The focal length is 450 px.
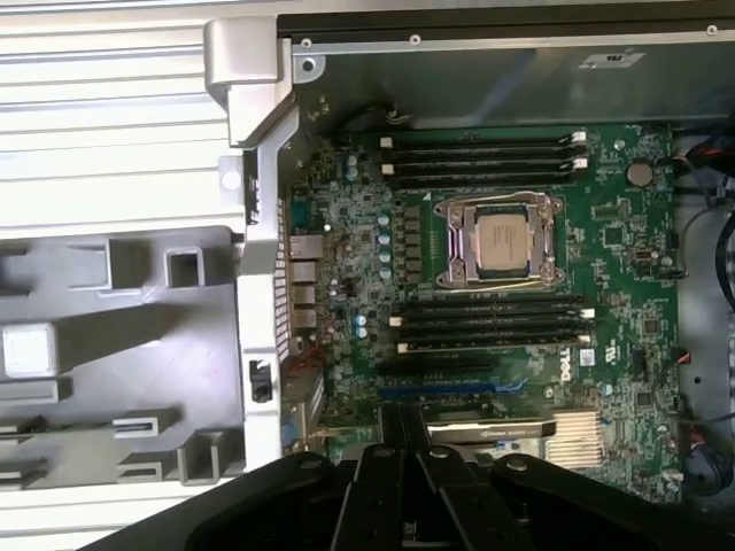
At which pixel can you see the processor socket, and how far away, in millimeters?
[502, 240], 351 millimeters

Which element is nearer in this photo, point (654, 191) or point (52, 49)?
point (654, 191)

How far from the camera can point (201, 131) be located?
37.8cm

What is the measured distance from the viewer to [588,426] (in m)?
0.355

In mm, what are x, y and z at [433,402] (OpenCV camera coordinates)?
(49, 89, 329)

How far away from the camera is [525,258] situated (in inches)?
13.86

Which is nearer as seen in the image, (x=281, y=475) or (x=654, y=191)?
(x=281, y=475)

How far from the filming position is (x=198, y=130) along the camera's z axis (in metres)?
0.378

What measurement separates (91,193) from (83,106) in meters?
0.075

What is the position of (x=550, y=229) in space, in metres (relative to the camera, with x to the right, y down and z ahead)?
(0.144, -0.041, 0.354)

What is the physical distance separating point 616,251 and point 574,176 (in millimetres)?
69

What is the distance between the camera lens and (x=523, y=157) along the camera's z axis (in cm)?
35.5

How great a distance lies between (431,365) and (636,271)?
0.179 meters

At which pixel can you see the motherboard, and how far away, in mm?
[621, 264], 356 mm

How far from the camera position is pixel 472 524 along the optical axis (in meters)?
0.076

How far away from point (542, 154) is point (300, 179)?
191 millimetres

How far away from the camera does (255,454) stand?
0.210 m

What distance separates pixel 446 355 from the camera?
1.180ft
